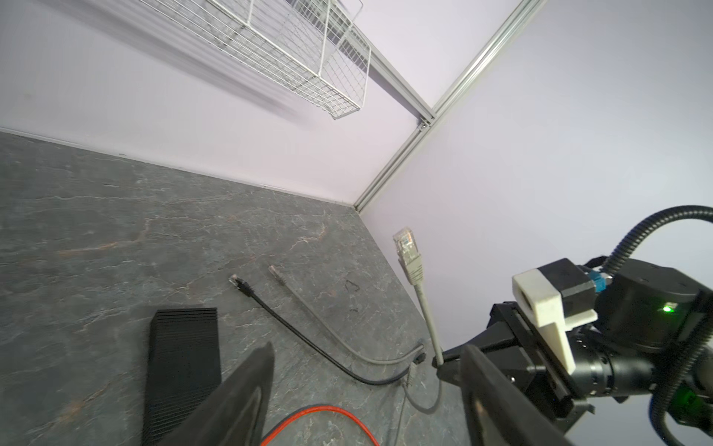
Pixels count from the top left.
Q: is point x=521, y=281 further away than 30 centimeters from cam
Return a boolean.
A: false
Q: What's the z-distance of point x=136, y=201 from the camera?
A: 39 centimeters
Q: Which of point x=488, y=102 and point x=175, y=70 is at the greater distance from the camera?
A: point x=488, y=102
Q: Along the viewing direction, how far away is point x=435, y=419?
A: 51 centimeters
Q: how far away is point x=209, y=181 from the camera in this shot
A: 53 centimeters
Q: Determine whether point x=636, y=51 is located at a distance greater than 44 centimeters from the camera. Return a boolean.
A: true
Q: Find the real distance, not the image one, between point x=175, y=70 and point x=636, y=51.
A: 97 centimeters
